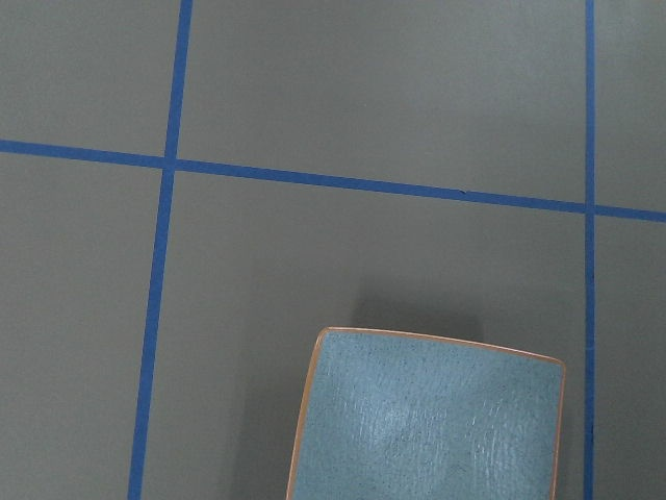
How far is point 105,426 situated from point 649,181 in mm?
567

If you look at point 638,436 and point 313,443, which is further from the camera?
point 638,436

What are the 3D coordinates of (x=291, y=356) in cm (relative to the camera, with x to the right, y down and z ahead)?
(-3.6, 9.1, 42.0)

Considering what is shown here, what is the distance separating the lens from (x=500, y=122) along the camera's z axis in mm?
476

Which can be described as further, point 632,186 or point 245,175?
point 632,186

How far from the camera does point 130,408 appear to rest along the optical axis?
39.4cm

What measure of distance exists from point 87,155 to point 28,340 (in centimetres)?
15.8

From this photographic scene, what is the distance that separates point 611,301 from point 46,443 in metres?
0.52

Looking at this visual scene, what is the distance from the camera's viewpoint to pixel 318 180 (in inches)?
17.29

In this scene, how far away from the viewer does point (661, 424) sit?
476 millimetres

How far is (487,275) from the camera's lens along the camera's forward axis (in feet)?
1.51

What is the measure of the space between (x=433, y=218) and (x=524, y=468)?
224 millimetres

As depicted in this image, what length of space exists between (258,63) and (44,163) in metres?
0.20

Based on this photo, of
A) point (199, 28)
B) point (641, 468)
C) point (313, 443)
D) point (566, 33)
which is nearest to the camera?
point (313, 443)

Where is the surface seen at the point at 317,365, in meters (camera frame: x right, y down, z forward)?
(-0.011, 0.084, 0.360)

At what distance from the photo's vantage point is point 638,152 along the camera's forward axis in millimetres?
501

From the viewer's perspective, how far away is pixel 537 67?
0.49m

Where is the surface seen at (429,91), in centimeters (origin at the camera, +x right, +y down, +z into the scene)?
(9.3, -15.5, 46.6)

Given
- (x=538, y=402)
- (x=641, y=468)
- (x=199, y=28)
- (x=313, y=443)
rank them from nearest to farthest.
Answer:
(x=313, y=443), (x=538, y=402), (x=199, y=28), (x=641, y=468)

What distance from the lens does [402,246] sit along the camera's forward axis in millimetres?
447

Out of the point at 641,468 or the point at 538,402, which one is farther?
the point at 641,468

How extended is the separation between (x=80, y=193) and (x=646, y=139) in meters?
0.55

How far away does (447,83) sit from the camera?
47.1 centimetres
